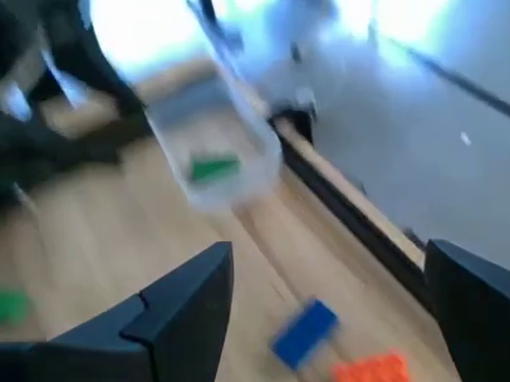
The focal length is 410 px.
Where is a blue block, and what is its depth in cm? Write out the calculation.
Location: (308, 329)
Opposite edges: (281, 358), (328, 307)
Apparent span = sqrt((328 - 281)**2 + (358 - 307)**2) = 69 px
Physical span ~ 6.3 cm
Depth = focal length * physical span / apparent span = 410 * 6.3 / 69 = 37.4 cm
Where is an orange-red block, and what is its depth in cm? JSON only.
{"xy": [372, 380], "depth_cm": 34.9}
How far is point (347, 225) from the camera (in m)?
0.48
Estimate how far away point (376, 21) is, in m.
2.45
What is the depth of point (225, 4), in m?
2.77
